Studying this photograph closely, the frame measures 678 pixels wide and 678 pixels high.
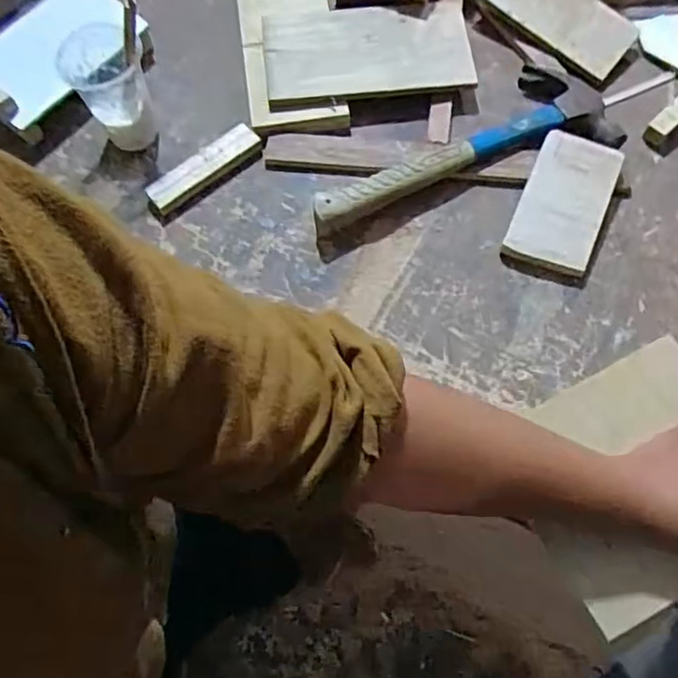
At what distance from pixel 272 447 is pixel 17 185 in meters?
0.15

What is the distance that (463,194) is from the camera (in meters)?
0.56

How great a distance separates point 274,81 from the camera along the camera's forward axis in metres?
0.59

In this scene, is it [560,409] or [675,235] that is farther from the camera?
[675,235]

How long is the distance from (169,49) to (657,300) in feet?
1.71

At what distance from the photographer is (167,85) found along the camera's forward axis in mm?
628

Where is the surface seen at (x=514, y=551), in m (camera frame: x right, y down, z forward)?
(0.318, 0.386, 1.145)

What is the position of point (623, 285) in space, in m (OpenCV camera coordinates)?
(0.238, -0.045, 0.527)

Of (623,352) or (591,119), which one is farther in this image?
(591,119)

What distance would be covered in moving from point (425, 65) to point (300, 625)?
985mm

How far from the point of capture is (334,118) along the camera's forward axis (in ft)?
1.92

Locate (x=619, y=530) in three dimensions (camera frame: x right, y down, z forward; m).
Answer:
(0.195, 0.133, 0.438)

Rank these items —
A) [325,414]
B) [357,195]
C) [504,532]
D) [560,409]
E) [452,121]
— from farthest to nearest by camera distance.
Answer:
[504,532], [452,121], [357,195], [560,409], [325,414]

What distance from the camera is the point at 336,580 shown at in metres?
1.19

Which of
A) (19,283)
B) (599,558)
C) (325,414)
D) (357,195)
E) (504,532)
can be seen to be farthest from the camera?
(504,532)

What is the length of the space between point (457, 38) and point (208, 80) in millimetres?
244

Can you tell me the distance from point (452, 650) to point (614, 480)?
87.2cm

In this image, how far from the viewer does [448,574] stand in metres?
1.17

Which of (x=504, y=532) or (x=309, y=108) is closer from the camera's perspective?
(x=309, y=108)

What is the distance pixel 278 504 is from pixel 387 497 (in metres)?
0.09

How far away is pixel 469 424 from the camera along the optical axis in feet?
1.23

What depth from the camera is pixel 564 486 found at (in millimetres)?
387

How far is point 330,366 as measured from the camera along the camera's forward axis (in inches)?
12.36
